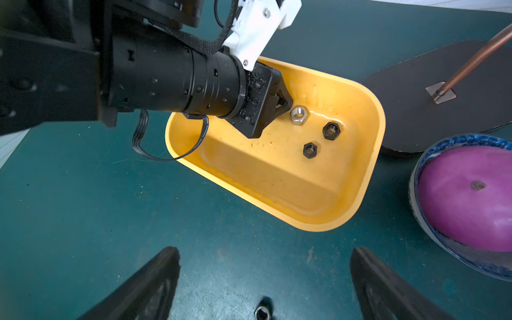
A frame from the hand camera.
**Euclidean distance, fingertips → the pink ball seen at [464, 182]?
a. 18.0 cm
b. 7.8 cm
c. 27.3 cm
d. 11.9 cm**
a

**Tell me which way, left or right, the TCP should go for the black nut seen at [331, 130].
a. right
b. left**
a

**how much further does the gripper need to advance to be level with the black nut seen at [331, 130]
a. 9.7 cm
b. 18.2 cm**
b

